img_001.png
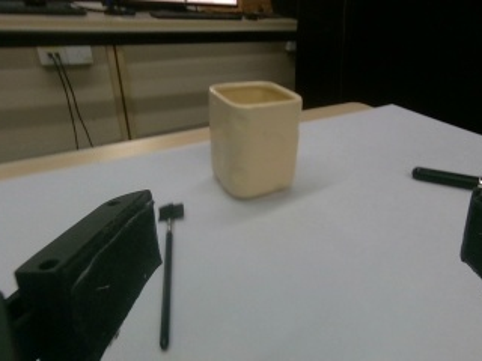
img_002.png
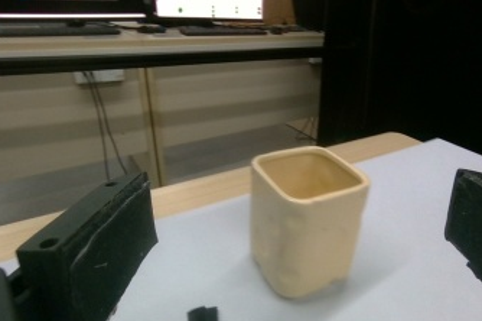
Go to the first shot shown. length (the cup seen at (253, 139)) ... 0.134 meters
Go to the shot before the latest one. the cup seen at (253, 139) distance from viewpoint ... 0.322 meters
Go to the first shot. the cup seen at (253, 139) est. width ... 0.094 meters
